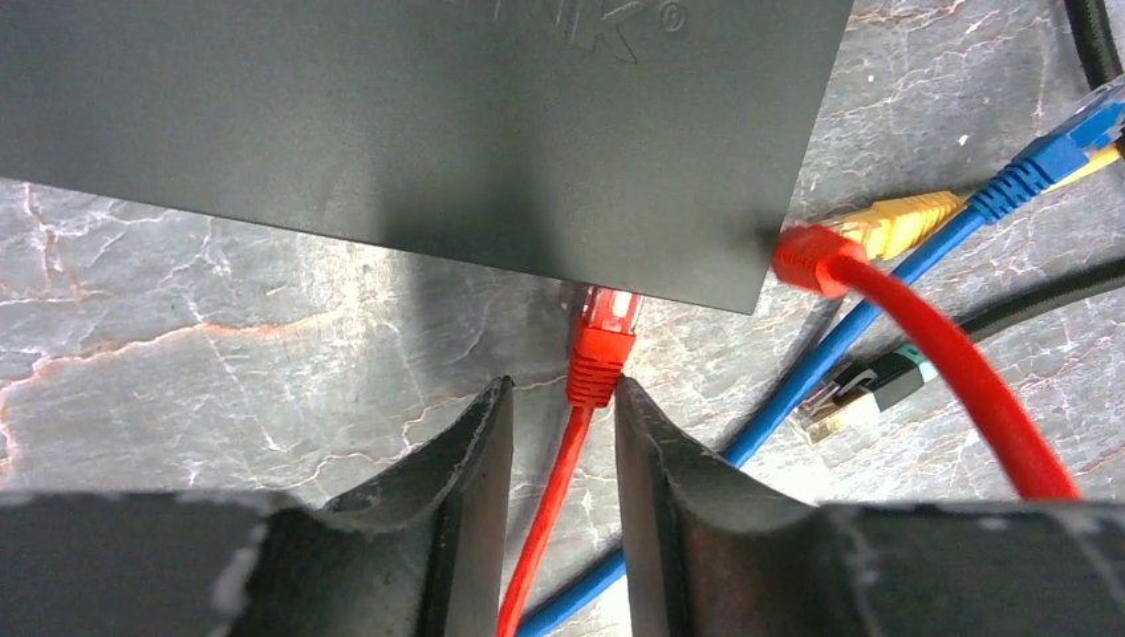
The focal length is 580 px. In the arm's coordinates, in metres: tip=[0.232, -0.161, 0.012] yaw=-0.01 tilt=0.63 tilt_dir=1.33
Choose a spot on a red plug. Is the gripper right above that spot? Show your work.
Red plug: pixel (809, 246)
Spot straight below the gripper: (563, 391)
Offset right in the image ≈ 0.053 m
Offset up in the image ≈ 0.040 m
Image right, in the arm's axes = (cos(yaw), sin(yaw)) = (cos(-0.01), sin(-0.01)) = (1.000, -0.010)
Image up, in the arm's axes = (-sin(yaw), cos(yaw)) = (0.010, 1.000)
Move = offset right × image right + offset up × image up = 0.053 × (1.000, -0.010) + 0.040 × (0.010, 1.000) = (0.053, 0.039) m
Goal = tip + move = (0.232, -0.161) + (0.053, 0.039) = (0.285, -0.122) m
Length of the move = √(0.053² + 0.039²) = 0.066 m
Lined up (within 0.02 m)? 0.066 ≥ 0.02, so no
